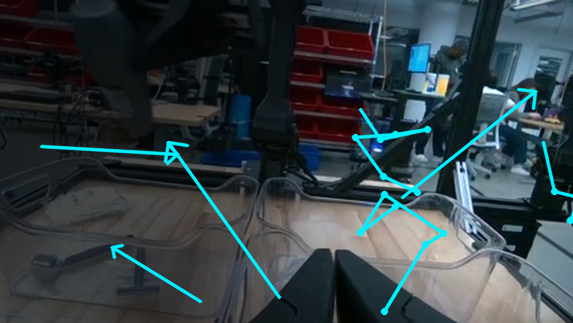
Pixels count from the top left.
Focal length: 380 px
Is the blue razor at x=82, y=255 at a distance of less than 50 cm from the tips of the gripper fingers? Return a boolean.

true

